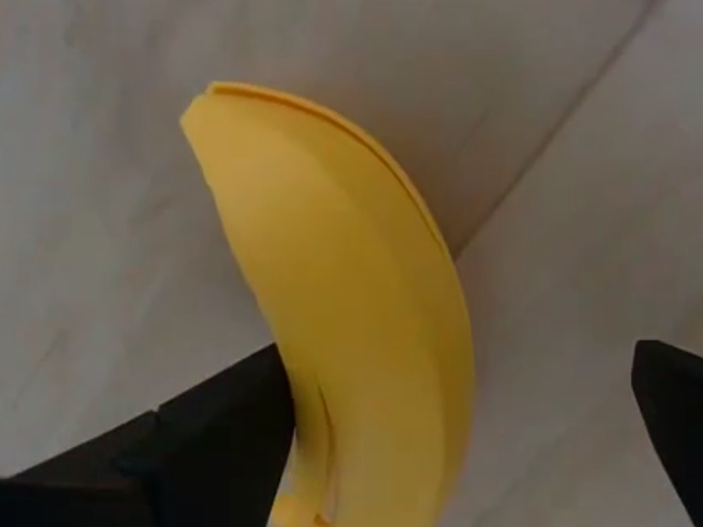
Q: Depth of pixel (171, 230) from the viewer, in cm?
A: 12.0 cm.
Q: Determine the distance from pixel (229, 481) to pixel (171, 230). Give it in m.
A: 0.060 m.
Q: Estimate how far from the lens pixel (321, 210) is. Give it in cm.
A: 8.6 cm.
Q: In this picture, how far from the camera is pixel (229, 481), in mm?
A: 78 mm.
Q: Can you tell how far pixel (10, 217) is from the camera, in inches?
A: 4.9 in.
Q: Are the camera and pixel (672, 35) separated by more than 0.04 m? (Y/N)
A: Y.
